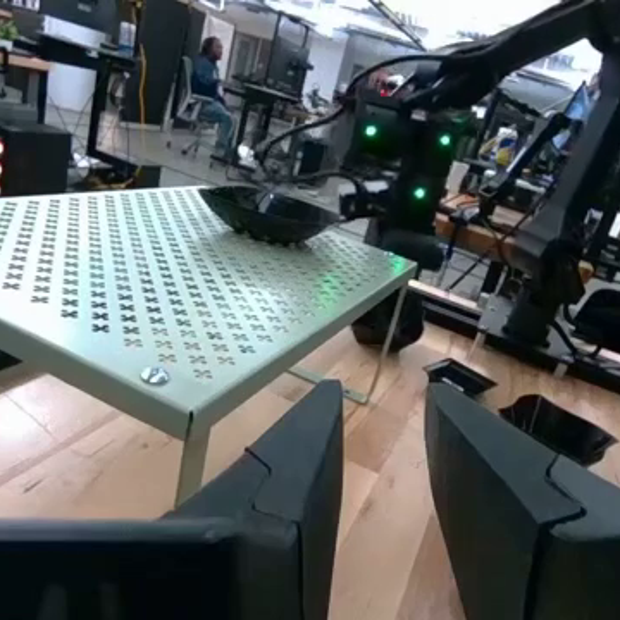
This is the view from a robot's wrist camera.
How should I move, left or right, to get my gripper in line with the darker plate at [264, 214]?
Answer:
left
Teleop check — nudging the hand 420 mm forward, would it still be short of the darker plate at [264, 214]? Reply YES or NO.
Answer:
NO
